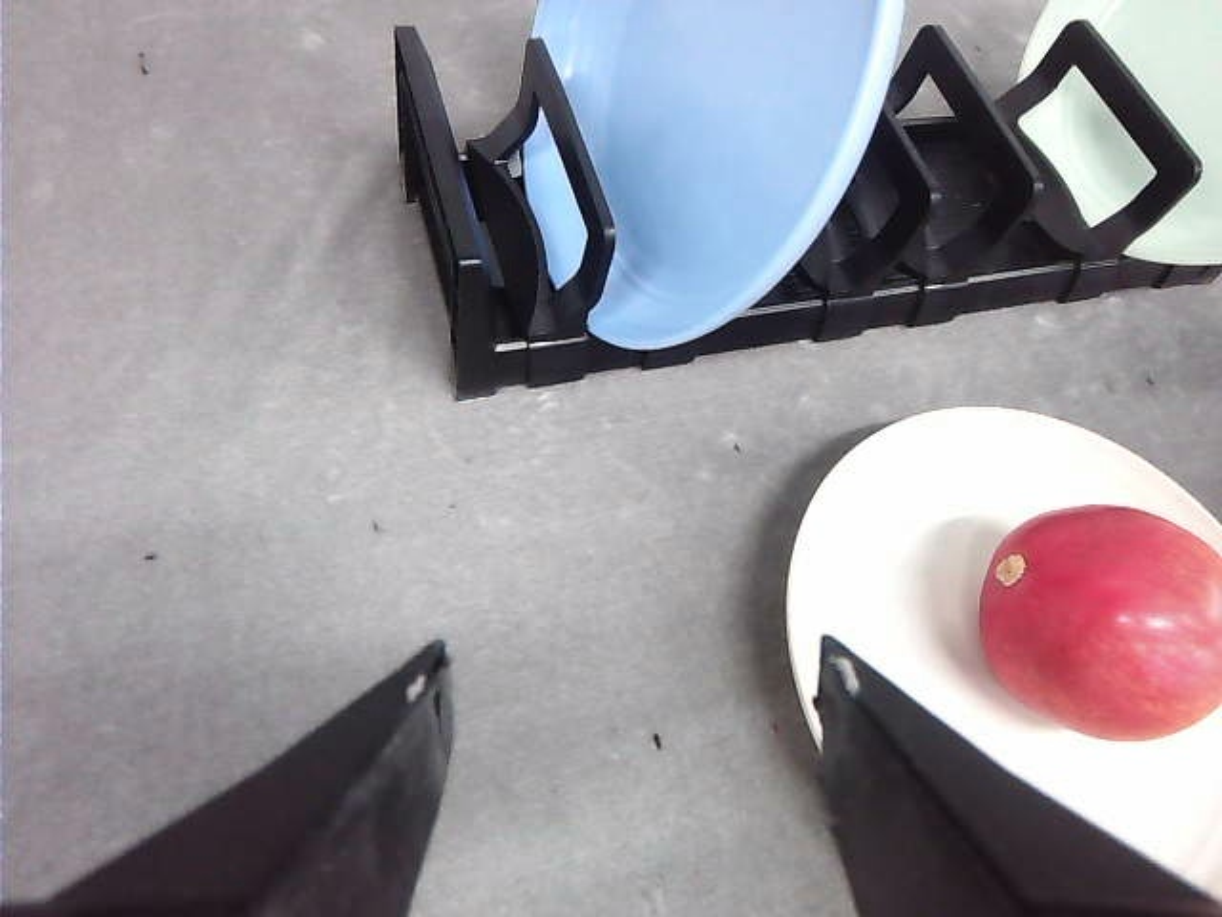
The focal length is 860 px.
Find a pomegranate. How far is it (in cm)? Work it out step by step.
Location: (1108, 619)
Edges: (1100, 507), (1100, 738)
Span in pixels = 738 − 507 = 231 px
Actual span ≈ 7.4 cm
Distance from the camera = focal length × actual span / span in pixels = 860 × 7.4 / 231 = 27.5 cm
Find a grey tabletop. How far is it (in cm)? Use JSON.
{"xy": [231, 480], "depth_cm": 31.4}
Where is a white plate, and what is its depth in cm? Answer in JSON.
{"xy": [917, 518], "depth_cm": 35.2}
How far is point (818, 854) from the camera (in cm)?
28.9
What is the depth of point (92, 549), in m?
0.293
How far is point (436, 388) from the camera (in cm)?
34.9
